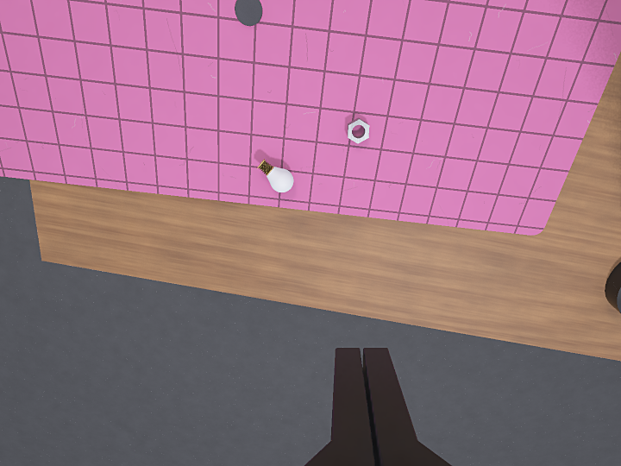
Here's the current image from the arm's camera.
- Aligning with point column 123, row 76. Lateral correction? Vertical correction, in inches? No need to be exact. Return JSON. Use signs: + is right and up.
- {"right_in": -8, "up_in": 3}
- Aligning with the coin. Lateral correction? Vertical correction, in inches? No need to be exact. Return JSON. Positive means right and up.
- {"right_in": -3, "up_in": 5}
- Aligning with point column 113, row 119. Lateral correction? Vertical correction, in inches? No need to be exact. Return JSON. Count right and up as positive.
- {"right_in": -8, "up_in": 1}
